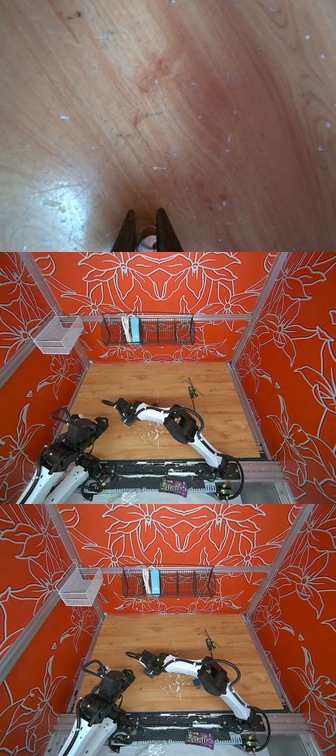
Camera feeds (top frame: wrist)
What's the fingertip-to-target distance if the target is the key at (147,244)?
Approx. 2.1 centimetres.

